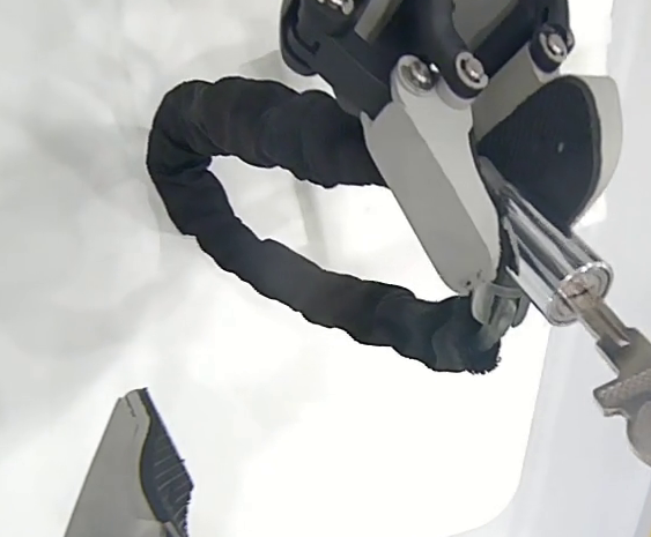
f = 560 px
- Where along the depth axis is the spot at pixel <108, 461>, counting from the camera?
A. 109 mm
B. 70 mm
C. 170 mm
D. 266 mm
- A
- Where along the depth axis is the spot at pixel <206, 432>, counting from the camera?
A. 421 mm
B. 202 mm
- A
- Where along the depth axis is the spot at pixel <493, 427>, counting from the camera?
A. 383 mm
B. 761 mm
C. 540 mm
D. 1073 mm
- C
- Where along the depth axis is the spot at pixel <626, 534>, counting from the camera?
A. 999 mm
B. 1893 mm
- B
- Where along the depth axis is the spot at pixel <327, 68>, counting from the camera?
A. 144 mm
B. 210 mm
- A
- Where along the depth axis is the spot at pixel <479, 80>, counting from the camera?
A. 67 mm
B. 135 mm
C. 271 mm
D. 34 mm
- B
